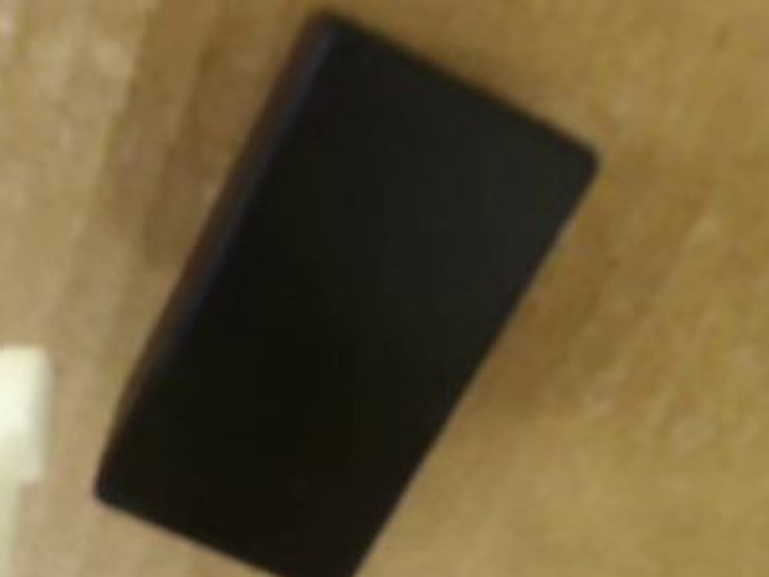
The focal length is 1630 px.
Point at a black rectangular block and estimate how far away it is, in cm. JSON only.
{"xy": [389, 214], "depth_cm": 11.5}
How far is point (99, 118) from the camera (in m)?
0.128
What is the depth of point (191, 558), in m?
0.145
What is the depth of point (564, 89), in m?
0.130
